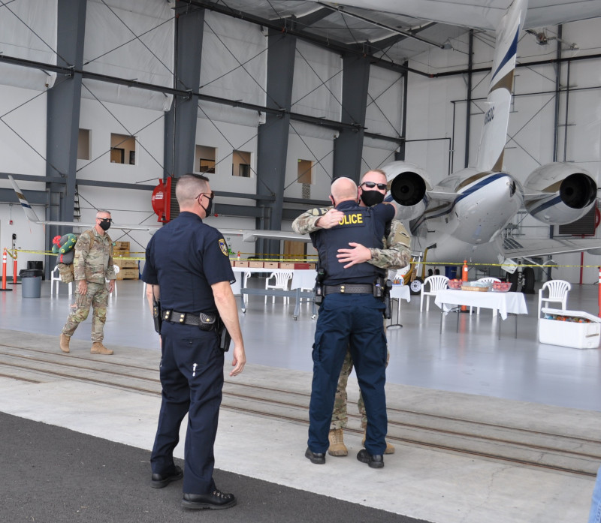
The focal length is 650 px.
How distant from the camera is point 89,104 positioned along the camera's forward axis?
72.8 feet

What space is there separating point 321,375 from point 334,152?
1085 inches

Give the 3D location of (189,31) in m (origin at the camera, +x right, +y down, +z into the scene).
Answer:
(-4.02, -8.34, 23.58)

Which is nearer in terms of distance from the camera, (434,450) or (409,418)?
(434,450)

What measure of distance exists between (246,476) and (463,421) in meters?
2.09

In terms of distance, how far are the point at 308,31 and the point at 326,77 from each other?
2374 mm

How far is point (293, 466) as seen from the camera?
400 cm

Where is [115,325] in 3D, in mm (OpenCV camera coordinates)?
(-3095, 1067, 10867)

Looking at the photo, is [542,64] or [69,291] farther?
[542,64]

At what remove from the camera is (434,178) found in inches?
1278

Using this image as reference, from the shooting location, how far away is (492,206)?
12.7 meters

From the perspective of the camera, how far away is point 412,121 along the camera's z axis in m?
33.5

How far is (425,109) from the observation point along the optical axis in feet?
108

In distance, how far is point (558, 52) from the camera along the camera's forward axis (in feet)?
94.7

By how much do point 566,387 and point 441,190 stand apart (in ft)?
24.8

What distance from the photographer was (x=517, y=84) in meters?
30.1

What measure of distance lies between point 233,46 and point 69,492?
2444 centimetres

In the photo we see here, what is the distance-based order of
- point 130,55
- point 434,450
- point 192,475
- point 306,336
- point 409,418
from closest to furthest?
point 192,475 < point 434,450 < point 409,418 < point 306,336 < point 130,55

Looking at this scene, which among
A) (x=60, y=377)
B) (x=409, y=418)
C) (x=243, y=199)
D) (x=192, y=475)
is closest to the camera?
(x=192, y=475)

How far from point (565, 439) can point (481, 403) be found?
1147mm

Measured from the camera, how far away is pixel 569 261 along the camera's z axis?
29406mm

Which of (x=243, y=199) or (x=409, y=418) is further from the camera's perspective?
(x=243, y=199)

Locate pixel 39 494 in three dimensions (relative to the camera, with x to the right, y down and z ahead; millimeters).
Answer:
(-1356, 1210, 3377)
